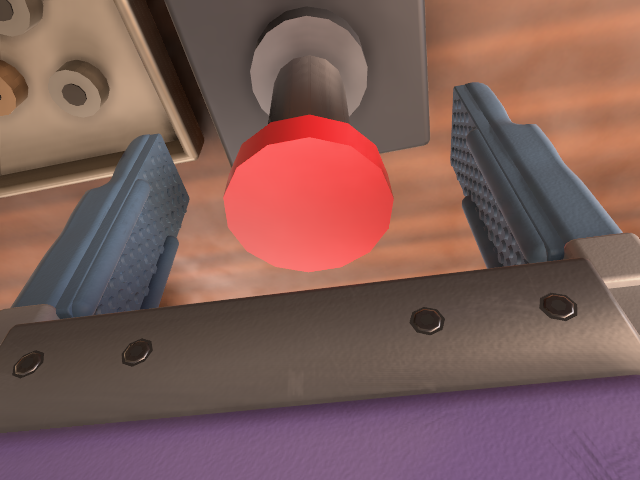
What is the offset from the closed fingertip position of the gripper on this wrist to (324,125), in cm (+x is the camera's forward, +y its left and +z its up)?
(-3.5, -0.5, -0.2)

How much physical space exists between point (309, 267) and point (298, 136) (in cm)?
4.5

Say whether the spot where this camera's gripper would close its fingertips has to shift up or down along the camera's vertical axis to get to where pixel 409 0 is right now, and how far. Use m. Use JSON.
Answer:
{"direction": "up", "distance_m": 0.070}

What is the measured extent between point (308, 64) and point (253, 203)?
7.5 centimetres

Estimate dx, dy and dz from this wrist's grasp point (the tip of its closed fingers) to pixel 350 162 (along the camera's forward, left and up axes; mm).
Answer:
(-37, -11, -12)

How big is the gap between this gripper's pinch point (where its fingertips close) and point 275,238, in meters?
0.04

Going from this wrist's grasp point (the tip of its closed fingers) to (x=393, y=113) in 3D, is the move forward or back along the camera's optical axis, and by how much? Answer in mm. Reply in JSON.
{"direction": "forward", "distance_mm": 71}

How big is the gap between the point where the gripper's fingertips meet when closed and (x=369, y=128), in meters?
0.09

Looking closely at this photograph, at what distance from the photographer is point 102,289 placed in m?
0.10

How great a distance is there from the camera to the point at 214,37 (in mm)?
196

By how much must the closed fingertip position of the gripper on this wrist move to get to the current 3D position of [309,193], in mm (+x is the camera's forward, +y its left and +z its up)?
(-30, -1, -19)

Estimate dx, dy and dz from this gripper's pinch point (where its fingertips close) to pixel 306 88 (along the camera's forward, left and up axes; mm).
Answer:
(2, 1, 21)

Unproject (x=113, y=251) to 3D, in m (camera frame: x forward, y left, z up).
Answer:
(0.105, 0.049, -0.003)

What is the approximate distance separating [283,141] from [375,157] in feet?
0.08

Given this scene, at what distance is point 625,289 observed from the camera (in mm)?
72

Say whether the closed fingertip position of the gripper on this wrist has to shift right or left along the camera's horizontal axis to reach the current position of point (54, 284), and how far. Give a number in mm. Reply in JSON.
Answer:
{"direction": "left", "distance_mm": 54}

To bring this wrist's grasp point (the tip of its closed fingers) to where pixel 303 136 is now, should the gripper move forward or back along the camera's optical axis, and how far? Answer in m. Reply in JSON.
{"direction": "back", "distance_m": 0.041}

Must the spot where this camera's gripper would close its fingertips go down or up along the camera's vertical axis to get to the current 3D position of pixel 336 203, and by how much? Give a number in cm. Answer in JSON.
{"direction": "down", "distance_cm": 2.2}

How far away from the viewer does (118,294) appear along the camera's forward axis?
0.11 meters

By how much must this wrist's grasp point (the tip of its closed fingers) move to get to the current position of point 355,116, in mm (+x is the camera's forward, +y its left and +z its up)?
(72, -21, 31)
